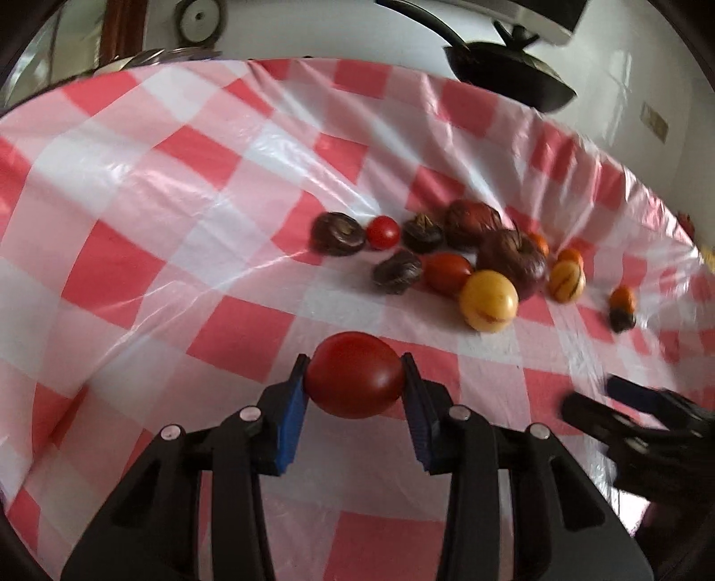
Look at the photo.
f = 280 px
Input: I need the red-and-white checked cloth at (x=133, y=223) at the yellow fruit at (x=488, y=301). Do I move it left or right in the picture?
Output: Right
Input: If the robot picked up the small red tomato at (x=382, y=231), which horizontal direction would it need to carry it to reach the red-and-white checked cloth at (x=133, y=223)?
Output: Left
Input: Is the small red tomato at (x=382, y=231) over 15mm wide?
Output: Yes
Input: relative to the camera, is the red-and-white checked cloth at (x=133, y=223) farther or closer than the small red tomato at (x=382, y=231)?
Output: Closer
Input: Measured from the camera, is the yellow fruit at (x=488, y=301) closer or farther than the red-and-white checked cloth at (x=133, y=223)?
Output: Farther
